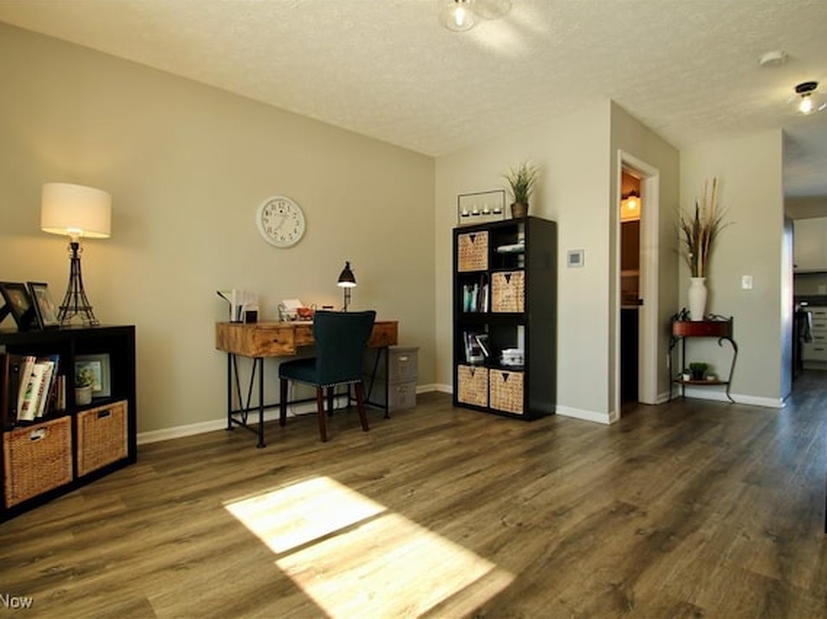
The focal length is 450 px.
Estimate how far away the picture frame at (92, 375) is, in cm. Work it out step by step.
Edge pixels: (95, 353), (95, 397)
Actual span ≈ 24.6 cm
Span in the image = 397 − 353 = 44 px
Depth = focal length × actual span / span in the image = 450 × 24.6 / 44 = 251.6 cm
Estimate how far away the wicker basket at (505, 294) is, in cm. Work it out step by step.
Edge pixels: (507, 271), (507, 312)
Actual span ≈ 34.5 cm
Span in the image = 312 − 271 = 41 px
Depth = focal length × actual span / span in the image = 450 × 34.5 / 41 = 378.7 cm
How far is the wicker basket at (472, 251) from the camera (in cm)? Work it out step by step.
Edge pixels: (472, 232), (472, 271)
Actual span ≈ 35.6 cm
Span in the image = 271 − 232 = 39 px
Depth = focal length × actual span / span in the image = 450 × 35.6 / 39 = 410.8 cm
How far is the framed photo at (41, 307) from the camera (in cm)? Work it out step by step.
Edge pixels: (37, 282), (50, 326)
Actual span ≈ 24.2 cm
Span in the image = √((50 − 37)² + (326 − 282)²) = 46 px
Depth = focal length × actual span / span in the image = 450 × 24.2 / 46 = 236.7 cm
